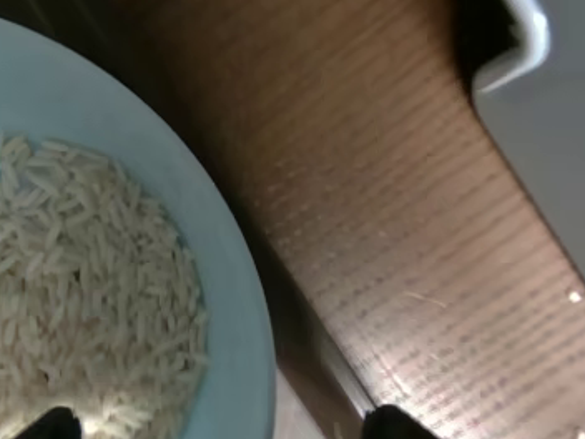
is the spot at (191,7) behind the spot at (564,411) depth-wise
No.
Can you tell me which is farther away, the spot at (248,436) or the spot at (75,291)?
The spot at (75,291).
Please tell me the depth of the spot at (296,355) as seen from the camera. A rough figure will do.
~13 centimetres.
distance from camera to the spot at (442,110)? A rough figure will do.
~14 centimetres.
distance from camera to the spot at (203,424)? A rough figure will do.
~11 centimetres.
